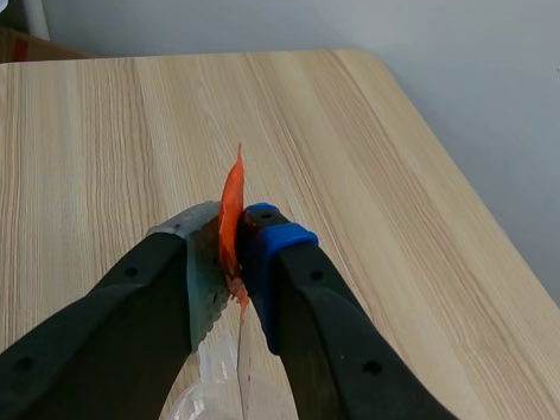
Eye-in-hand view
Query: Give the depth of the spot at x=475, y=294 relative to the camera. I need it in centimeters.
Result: 50.5 cm
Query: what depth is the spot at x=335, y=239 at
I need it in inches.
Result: 20.7 in
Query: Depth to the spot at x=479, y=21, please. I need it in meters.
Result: 0.694 m
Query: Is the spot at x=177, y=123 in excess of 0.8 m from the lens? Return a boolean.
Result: false
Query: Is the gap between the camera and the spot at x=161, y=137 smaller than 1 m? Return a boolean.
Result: true
